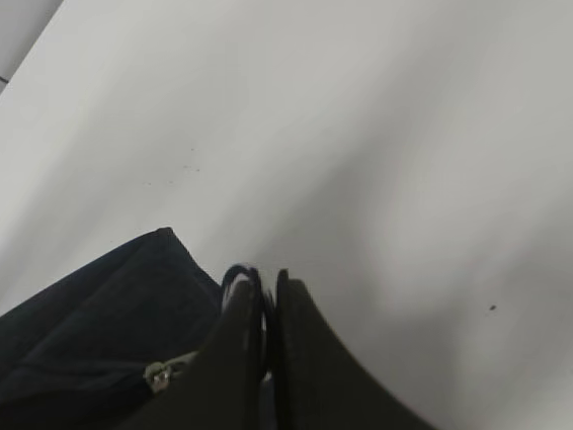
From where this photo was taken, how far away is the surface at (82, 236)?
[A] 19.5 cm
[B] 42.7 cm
B
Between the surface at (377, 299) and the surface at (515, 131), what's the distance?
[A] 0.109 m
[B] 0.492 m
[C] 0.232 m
A
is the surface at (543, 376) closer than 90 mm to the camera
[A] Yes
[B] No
B
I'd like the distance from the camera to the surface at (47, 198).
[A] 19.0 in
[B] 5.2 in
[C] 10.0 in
A
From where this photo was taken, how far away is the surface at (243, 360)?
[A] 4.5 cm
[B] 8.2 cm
B
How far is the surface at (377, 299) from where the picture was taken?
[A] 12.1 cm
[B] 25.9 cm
B
